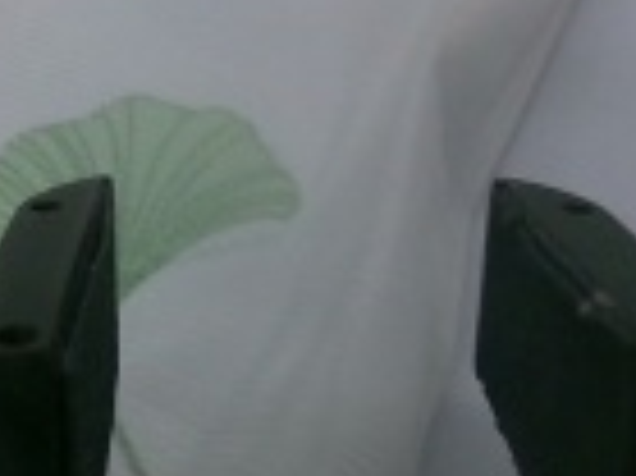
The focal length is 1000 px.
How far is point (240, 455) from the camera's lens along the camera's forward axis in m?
0.132

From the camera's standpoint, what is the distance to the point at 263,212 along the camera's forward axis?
0.534 feet

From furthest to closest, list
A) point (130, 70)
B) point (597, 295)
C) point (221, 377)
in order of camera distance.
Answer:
point (130, 70), point (221, 377), point (597, 295)

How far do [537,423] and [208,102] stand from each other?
0.336 ft

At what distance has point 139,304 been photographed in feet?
0.505

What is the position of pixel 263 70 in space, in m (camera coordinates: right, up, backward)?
(-0.010, 0.030, -0.178)

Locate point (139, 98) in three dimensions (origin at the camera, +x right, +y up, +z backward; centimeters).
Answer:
(-3.2, 2.5, -17.6)

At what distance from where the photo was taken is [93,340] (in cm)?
8.3

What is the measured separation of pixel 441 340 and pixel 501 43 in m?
0.059

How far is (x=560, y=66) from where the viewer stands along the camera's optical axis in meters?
0.178

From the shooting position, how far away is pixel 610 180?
0.166m

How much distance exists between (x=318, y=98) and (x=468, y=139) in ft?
0.087

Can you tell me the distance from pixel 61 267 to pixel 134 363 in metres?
0.066

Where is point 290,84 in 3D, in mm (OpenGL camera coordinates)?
(-5, 27, -176)

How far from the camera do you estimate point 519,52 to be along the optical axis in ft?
0.583

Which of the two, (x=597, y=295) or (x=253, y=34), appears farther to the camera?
(x=253, y=34)

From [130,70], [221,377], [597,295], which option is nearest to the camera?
[597,295]

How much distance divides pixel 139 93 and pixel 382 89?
0.142ft

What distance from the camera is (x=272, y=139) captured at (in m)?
0.170

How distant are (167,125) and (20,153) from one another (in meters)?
0.026

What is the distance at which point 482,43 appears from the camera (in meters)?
0.177

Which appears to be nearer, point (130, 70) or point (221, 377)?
point (221, 377)
